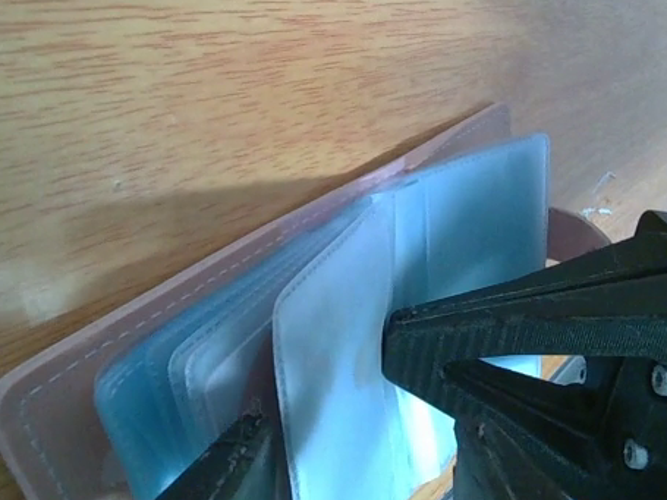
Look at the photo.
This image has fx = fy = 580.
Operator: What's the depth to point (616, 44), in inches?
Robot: About 9.9 inches from the camera.
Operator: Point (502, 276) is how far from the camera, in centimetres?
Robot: Point (502, 276) sits about 17.6 centimetres away.
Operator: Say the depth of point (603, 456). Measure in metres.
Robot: 0.134 metres.
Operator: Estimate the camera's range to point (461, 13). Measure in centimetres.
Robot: Its depth is about 15.4 centimetres.
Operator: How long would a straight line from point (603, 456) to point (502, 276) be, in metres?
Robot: Estimated: 0.061 metres.
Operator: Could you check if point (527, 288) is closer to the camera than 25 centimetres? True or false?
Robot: true
